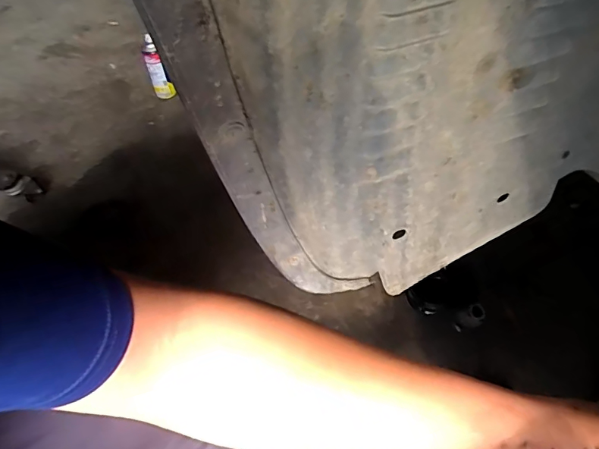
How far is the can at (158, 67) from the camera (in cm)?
121.9
